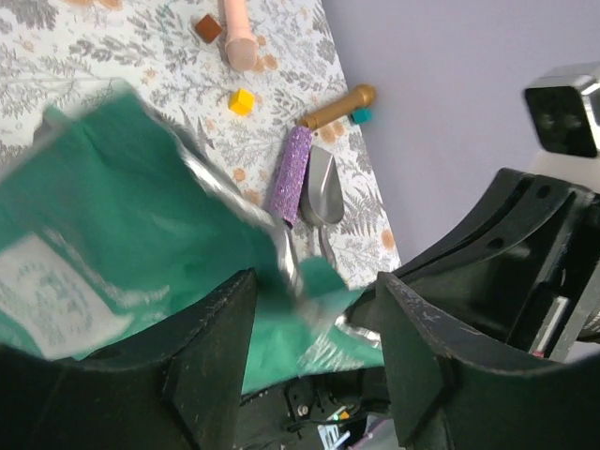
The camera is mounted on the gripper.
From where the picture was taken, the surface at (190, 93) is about 571 mm away.
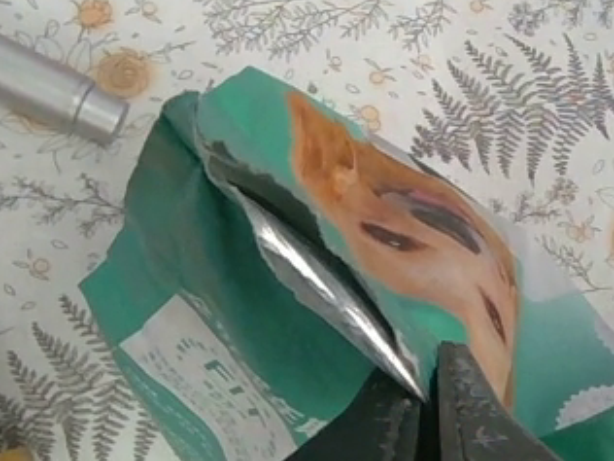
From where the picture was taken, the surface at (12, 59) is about 458 mm away.
